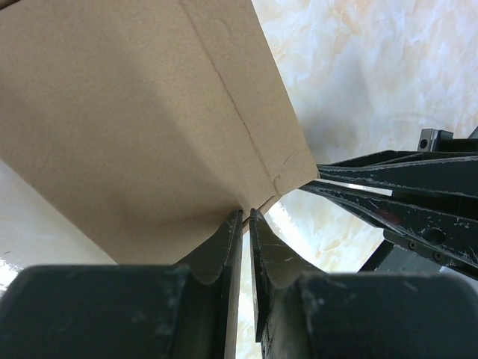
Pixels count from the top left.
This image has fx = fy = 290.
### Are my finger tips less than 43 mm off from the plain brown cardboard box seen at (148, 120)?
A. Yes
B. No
B.

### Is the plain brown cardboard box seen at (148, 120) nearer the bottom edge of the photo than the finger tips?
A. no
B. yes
A.

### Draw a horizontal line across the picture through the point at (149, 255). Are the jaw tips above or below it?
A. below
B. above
B.

